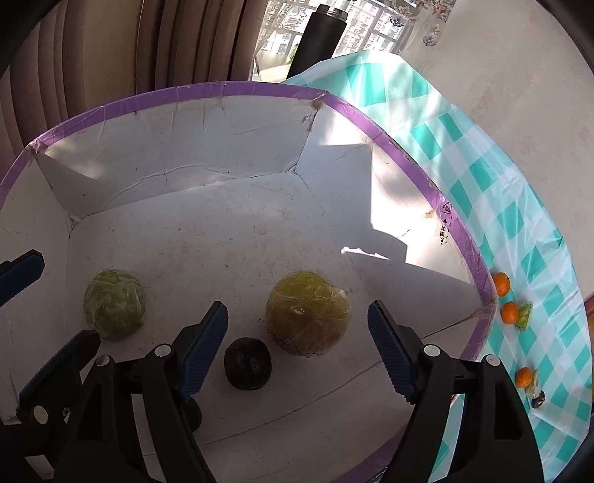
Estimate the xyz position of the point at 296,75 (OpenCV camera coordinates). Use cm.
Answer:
(-0.3, -18.7, 20.1)

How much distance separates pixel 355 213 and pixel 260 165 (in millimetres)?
123

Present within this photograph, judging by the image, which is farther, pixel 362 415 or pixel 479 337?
pixel 362 415

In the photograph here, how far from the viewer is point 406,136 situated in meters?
0.29

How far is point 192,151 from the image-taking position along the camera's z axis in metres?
0.20

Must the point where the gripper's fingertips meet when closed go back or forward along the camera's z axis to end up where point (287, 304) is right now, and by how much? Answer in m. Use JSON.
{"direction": "forward", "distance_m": 0.027}

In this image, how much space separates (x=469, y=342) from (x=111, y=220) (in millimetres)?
322

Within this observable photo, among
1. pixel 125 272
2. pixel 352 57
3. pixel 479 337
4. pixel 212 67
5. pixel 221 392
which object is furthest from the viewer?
pixel 212 67

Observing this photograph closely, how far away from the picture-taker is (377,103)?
24.0 cm

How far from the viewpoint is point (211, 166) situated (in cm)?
22.4

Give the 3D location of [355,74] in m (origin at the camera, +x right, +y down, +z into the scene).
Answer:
(0.067, -0.204, 0.210)

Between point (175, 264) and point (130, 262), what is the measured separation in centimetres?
4.7

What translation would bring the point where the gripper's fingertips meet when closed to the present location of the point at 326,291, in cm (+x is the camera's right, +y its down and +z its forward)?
(1.9, -0.3, 3.5)

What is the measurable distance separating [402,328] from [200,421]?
14.6 cm

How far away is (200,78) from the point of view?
0.50m

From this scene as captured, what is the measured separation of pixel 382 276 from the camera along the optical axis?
0.21m

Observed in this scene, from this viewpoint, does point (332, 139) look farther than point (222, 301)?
Yes

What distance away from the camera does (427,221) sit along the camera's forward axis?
0.16 m

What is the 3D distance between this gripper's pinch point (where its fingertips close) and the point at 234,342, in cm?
5.7

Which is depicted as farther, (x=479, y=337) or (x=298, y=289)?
(x=298, y=289)

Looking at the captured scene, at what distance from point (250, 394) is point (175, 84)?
0.76m

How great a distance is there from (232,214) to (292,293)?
0.372 feet

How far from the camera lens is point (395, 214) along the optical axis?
184mm

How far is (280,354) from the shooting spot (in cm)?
16.9

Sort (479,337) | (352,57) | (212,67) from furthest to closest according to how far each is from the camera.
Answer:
(212,67) > (352,57) > (479,337)

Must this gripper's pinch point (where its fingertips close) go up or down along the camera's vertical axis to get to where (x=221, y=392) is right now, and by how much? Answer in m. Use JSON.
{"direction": "down", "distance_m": 0.073}

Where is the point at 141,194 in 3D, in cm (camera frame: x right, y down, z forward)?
(-17.1, -5.6, 20.1)
